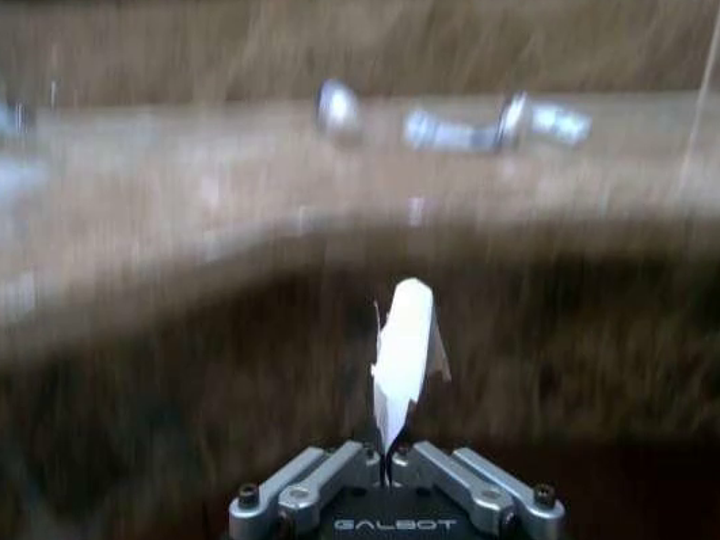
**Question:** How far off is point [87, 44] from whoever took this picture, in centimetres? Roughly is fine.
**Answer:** 68

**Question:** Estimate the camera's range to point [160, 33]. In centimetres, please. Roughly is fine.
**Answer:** 68

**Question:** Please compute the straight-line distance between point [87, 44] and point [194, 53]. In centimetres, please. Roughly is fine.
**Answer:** 16

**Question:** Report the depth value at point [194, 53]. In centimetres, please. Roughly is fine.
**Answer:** 69

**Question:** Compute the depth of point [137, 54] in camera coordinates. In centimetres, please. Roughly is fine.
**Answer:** 69

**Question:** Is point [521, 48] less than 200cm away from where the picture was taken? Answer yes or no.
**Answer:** Yes

